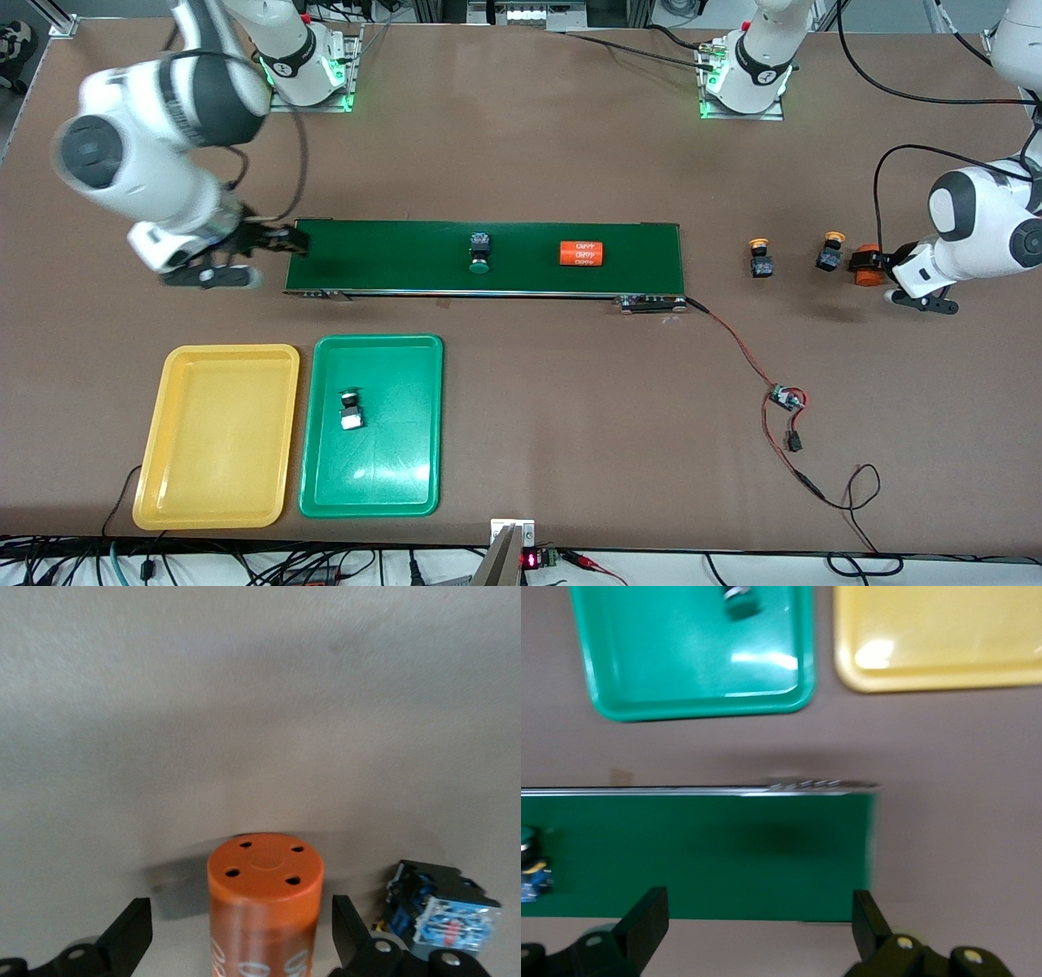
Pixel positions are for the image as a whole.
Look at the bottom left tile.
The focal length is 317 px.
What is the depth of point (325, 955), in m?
0.175
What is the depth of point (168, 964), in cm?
16.8
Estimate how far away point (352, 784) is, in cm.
13.9
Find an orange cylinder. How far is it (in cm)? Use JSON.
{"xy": [265, 892], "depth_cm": 11.1}
